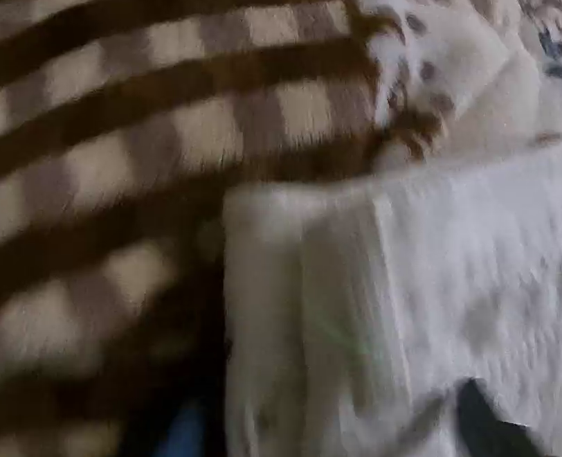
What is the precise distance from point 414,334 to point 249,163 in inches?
2.79

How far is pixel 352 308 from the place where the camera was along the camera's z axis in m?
0.106

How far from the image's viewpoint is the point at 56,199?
10.7 centimetres

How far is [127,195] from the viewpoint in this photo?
0.115 m

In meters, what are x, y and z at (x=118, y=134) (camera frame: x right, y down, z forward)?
(-0.048, -0.028, 0.115)

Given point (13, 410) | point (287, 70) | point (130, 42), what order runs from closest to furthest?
1. point (13, 410)
2. point (130, 42)
3. point (287, 70)

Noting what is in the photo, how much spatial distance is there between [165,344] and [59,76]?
0.085m

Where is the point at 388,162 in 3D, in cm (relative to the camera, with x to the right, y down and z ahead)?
(3.9, -2.5, 15.1)

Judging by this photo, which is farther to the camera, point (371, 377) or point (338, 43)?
point (338, 43)

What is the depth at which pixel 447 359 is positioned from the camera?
0.117 m

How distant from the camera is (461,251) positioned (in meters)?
0.120

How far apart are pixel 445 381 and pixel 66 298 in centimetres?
11.4

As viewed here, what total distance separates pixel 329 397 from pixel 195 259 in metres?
0.055

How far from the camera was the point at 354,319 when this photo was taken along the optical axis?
106 mm

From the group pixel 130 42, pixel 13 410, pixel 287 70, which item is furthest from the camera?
pixel 287 70

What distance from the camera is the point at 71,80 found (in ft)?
0.358

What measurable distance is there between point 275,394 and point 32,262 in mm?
78

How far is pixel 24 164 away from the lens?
0.103m

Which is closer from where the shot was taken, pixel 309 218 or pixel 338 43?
pixel 309 218

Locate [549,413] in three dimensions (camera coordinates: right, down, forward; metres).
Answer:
(0.119, 0.081, 0.148)

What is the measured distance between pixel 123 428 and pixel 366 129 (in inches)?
5.07

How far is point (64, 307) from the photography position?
0.106 metres

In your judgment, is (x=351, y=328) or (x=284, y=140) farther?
(x=284, y=140)
